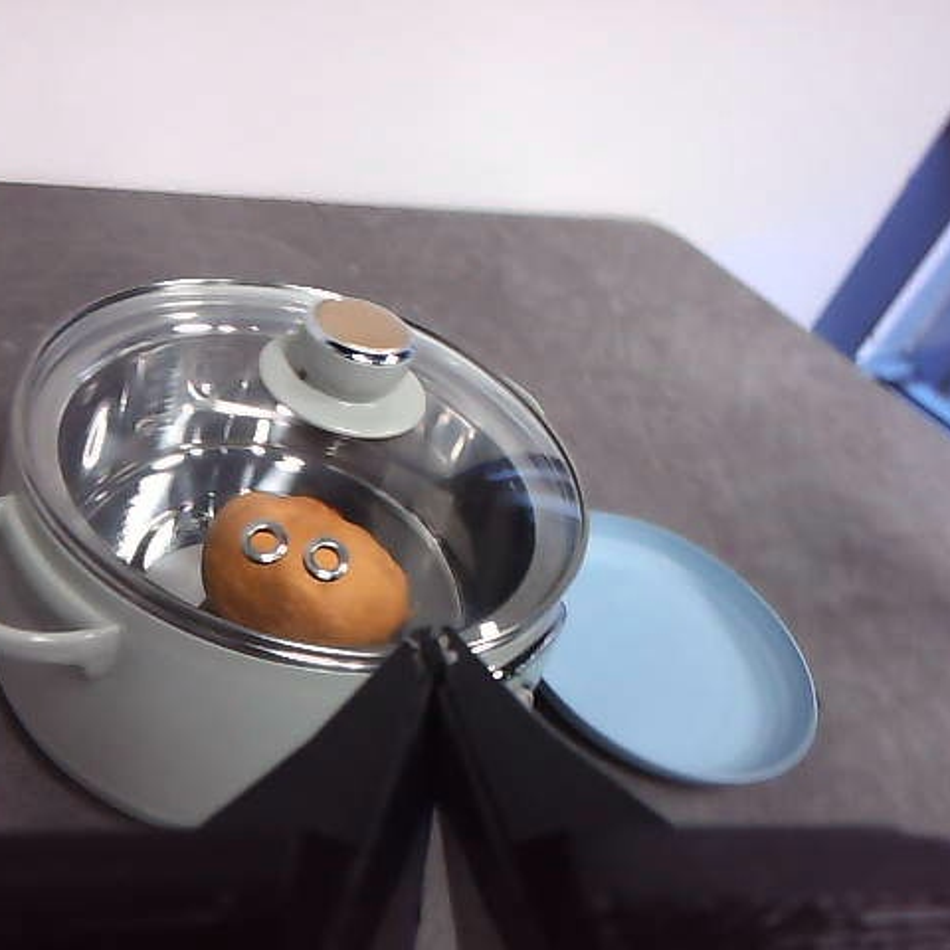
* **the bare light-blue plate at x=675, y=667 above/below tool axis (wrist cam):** Down 22.6 cm.
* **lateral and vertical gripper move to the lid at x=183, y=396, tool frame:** Left 12.2 cm and down 4.6 cm.
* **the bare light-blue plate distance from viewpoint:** 54.2 cm.
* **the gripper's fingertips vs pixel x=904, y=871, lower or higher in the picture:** Higher.
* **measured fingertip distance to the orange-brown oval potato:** 22.7 cm.
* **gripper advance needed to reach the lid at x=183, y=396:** 31.1 cm.
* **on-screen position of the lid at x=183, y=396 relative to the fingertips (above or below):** Above.
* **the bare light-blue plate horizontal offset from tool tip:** Right 14.7 cm.
